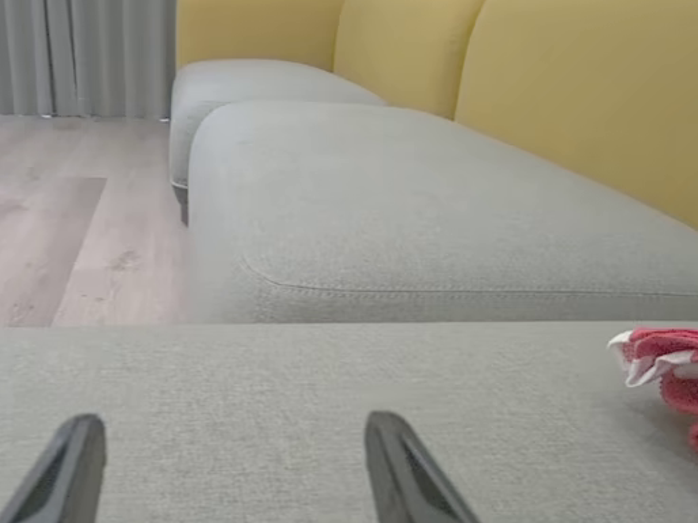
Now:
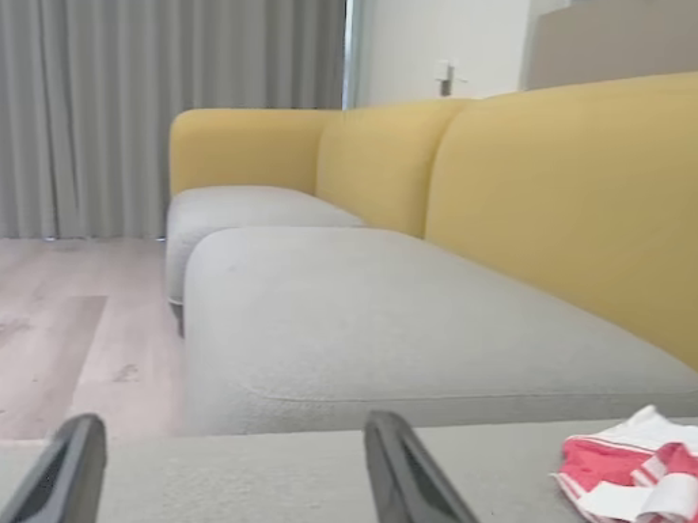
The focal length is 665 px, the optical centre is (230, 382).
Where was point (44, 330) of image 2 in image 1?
[38, 212]
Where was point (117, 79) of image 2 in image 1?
out of view
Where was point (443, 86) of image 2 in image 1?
out of view
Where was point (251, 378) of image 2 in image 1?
[265, 261]
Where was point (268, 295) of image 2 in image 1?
[284, 171]
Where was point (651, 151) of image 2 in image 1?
out of view
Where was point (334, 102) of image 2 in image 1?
out of view
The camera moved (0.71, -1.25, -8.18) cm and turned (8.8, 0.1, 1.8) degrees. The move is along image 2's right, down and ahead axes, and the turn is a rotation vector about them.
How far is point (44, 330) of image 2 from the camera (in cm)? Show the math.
Match in image 1: (38, 212)
Lens distortion: small
Without the rotation = (38, 212) rotated by (-8.8, -0.1, -1.8) degrees = (38, 323)
Shift in y = 323 - 330 = -7 px, too small to triangulate
Estimated depth ~ 202.2 cm
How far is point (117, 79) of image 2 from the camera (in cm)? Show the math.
Match in image 1: out of view, so can't triangulate
Estimated depth ~ 344.7 cm
